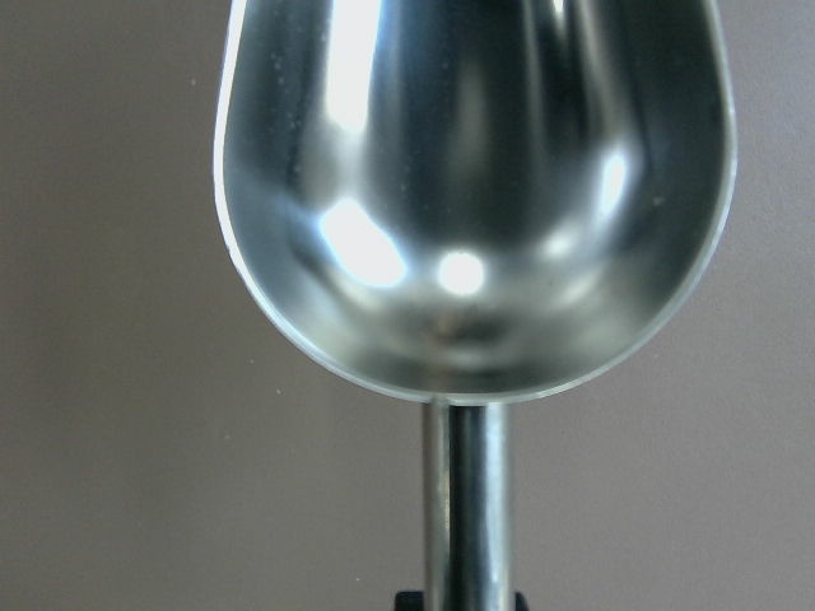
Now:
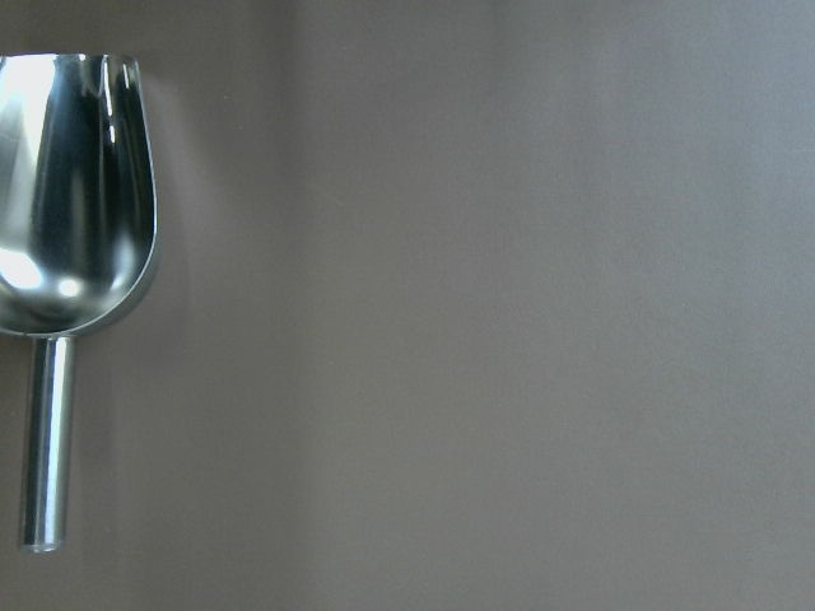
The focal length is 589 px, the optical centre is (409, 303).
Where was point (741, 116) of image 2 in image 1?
out of view
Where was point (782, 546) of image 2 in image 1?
out of view
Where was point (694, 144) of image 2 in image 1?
out of view
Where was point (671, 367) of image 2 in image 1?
out of view
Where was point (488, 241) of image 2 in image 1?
out of view
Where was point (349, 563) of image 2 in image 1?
out of view
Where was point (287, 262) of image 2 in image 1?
hidden
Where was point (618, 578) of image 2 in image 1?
out of view
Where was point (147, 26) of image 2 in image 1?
out of view
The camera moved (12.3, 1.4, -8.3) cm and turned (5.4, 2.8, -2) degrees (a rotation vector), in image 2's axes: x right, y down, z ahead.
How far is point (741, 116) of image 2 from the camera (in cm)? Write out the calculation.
Match in image 1: out of view, so can't triangulate
Estimated depth ≈ 30.5 cm
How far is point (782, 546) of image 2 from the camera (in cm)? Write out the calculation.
Match in image 1: out of view, so can't triangulate
Estimated depth ≈ 31.4 cm
